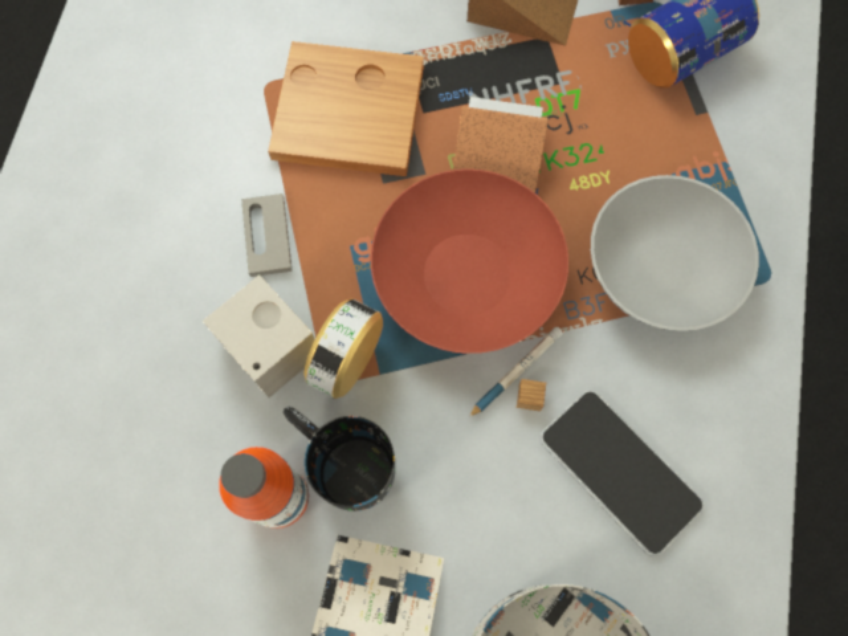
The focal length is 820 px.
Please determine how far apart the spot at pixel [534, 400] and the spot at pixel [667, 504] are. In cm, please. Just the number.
14
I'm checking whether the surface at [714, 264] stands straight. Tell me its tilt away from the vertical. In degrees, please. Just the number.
53
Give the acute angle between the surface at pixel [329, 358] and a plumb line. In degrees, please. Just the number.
61
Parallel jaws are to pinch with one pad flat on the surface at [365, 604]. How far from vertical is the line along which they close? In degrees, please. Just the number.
13
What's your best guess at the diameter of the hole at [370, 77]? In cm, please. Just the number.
3
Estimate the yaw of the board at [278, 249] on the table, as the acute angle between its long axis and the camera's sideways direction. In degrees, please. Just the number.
81
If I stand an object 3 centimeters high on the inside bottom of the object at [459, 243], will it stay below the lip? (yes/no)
Yes.
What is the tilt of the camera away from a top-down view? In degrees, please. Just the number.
18
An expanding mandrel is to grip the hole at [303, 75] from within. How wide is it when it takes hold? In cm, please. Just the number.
3
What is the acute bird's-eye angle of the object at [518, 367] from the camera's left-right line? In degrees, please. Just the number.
44
